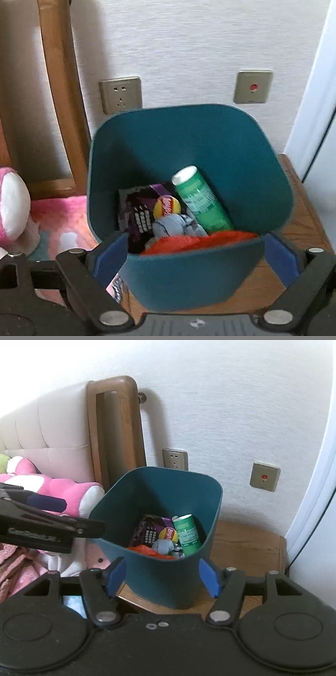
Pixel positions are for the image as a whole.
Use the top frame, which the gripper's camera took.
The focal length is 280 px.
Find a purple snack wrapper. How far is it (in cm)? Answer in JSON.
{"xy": [143, 204], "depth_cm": 48.5}
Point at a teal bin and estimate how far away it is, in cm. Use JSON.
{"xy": [192, 151], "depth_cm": 47.8}
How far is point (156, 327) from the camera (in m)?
0.057
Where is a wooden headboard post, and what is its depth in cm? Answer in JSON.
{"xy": [59, 69], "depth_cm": 41.4}
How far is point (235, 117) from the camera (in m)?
0.405
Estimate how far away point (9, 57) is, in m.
0.387
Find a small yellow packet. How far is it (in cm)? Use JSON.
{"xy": [166, 206], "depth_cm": 48.9}
